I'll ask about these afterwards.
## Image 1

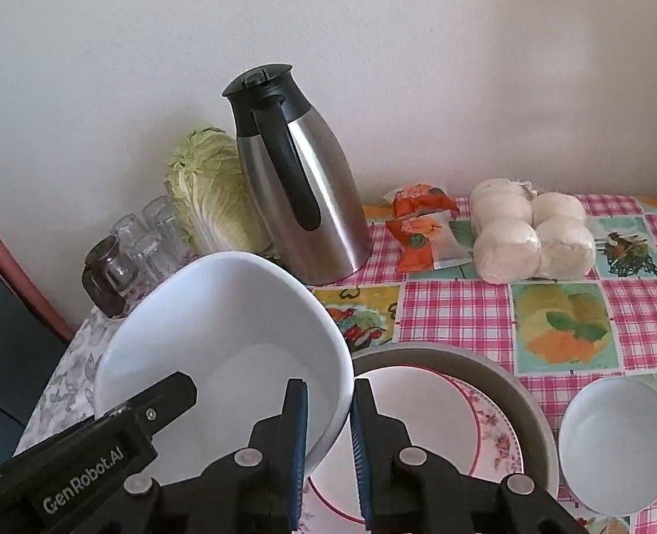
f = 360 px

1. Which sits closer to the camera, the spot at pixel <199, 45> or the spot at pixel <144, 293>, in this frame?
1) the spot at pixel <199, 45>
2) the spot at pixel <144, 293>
1
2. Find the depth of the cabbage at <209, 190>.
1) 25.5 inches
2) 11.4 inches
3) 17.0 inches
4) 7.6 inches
3
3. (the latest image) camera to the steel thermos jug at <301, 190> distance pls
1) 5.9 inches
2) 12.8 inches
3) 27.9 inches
2
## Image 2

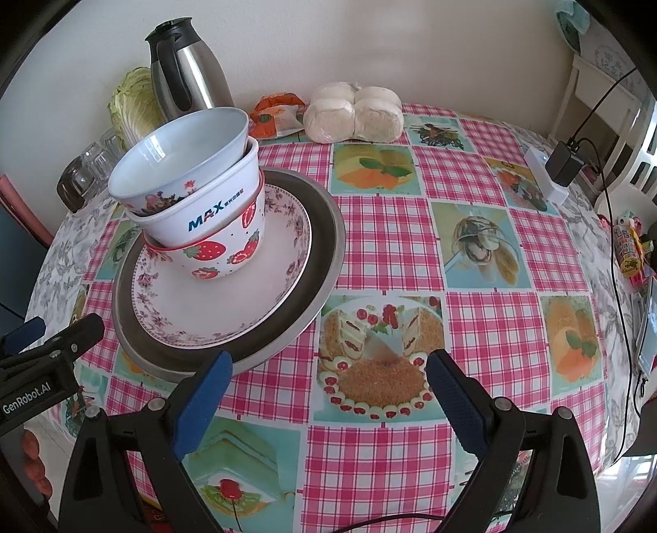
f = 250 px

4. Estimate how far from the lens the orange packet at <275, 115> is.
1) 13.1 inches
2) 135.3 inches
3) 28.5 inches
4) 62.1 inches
1
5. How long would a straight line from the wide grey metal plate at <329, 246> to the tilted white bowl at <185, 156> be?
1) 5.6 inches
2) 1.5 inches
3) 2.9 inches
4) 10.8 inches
1
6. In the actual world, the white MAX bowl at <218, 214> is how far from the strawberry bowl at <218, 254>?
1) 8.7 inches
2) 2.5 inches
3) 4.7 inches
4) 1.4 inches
4
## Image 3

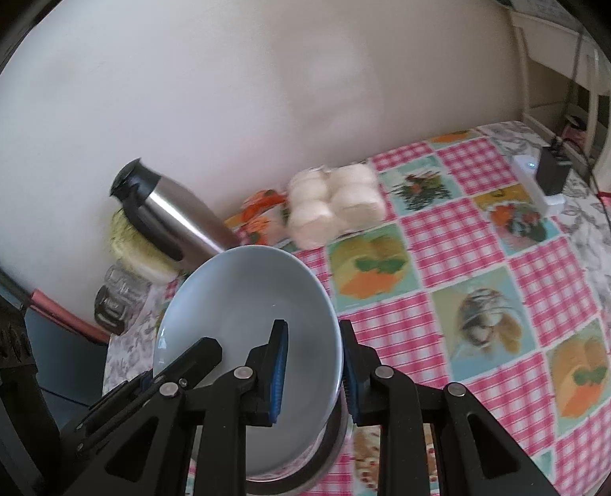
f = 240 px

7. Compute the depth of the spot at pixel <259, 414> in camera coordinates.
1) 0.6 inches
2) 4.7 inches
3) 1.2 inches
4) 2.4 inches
4
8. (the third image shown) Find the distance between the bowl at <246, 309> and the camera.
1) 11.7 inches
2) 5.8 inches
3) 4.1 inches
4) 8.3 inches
2
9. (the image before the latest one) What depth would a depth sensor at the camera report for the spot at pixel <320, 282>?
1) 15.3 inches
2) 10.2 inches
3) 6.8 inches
3
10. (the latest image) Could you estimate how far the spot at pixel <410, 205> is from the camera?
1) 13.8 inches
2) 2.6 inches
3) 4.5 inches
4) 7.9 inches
1
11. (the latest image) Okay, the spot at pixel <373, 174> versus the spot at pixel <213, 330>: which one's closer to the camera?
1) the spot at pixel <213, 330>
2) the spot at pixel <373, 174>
1
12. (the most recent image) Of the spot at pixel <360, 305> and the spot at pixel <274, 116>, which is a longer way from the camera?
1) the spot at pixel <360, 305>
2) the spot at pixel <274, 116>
2
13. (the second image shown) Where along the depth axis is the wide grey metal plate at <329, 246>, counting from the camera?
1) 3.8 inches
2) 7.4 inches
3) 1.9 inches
2
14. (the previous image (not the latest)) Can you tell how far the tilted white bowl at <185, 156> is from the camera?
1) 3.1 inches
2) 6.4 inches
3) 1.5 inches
2
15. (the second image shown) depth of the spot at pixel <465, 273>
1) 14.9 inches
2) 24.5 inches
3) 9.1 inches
3
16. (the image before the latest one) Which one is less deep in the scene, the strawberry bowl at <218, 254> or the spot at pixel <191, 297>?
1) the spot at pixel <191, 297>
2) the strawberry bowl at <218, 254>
2
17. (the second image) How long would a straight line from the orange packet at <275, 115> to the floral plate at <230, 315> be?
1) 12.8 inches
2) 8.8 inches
1
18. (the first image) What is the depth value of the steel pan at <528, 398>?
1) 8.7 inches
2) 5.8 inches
1
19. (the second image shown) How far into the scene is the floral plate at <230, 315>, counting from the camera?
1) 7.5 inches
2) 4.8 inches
1
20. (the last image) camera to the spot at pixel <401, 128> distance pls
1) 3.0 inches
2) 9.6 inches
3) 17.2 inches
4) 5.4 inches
3
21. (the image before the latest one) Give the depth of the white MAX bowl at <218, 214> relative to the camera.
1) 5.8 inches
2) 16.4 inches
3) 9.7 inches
1
